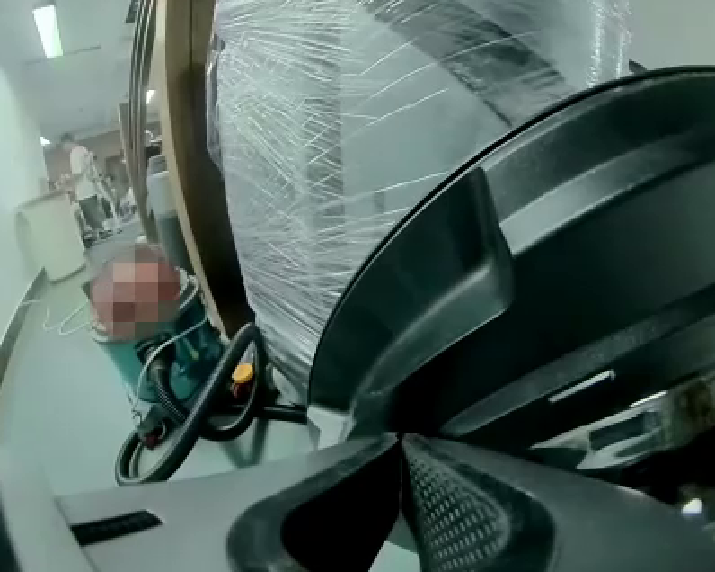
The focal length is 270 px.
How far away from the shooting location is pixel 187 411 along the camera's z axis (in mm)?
501

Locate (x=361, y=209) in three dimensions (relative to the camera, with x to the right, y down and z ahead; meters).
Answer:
(0.004, -0.088, 0.308)

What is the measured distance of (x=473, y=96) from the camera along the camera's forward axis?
203mm

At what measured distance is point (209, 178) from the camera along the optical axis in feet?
2.66

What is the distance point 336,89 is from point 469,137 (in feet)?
0.52

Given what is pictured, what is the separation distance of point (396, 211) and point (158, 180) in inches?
45.80

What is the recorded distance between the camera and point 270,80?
12.65 inches

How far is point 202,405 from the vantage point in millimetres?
467

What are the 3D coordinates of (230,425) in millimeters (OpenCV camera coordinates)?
(-311, 324, 586)

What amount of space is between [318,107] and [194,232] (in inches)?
28.81

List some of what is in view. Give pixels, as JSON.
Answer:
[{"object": "door", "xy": [681, 252]}]

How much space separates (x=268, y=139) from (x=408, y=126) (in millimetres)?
220

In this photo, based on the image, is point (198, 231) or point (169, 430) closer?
point (169, 430)

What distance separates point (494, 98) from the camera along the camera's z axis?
0.20 meters

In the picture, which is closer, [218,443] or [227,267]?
[218,443]

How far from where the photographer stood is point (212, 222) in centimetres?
86.5

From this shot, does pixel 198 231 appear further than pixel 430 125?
Yes

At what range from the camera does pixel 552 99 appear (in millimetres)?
183
